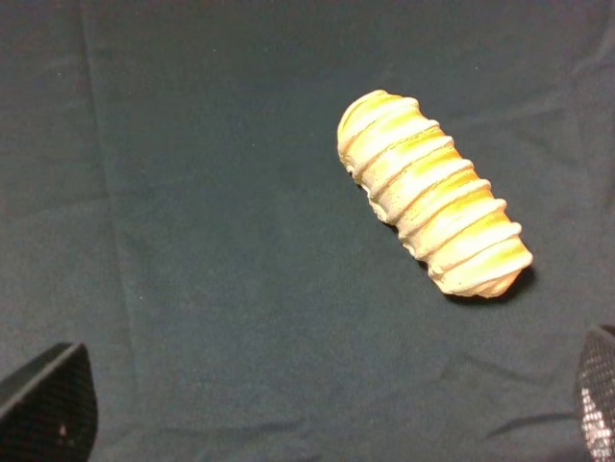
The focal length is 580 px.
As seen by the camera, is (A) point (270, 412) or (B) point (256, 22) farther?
(B) point (256, 22)

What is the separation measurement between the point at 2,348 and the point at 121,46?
0.706ft

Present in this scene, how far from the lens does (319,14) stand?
0.43m

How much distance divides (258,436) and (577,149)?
280 mm

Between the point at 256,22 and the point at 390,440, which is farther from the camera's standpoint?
the point at 256,22

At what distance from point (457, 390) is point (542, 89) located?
0.734ft

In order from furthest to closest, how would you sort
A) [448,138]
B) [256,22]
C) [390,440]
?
[256,22] > [448,138] > [390,440]

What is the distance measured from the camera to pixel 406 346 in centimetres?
34.2

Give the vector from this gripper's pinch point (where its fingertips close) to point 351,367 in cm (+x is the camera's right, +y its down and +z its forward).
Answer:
(1.8, 4.7, 21.2)

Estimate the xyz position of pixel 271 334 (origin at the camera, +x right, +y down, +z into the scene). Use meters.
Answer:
(-0.025, 0.059, 0.341)

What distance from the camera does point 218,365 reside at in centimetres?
33.3

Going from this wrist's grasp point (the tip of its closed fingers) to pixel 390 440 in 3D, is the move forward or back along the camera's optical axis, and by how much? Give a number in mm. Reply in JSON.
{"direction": "forward", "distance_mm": 198}

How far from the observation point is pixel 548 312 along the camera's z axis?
0.35 m

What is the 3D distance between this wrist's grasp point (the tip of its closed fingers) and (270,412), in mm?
214

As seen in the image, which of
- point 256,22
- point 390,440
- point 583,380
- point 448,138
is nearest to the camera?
point 583,380

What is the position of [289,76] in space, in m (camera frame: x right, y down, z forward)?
(-0.017, -0.110, 0.410)

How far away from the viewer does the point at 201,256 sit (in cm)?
35.6

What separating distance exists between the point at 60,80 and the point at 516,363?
345 millimetres

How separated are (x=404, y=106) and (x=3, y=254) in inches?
10.17

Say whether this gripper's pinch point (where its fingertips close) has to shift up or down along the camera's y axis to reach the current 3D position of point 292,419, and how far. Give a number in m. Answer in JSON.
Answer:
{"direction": "down", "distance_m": 0.072}

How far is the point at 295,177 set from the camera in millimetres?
380

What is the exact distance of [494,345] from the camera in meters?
0.34

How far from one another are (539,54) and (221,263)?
0.28m

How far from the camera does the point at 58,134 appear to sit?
383 millimetres

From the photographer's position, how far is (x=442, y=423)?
12.88 inches

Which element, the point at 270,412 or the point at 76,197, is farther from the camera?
the point at 76,197

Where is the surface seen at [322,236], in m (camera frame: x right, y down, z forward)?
(0.005, 0.001, 0.365)
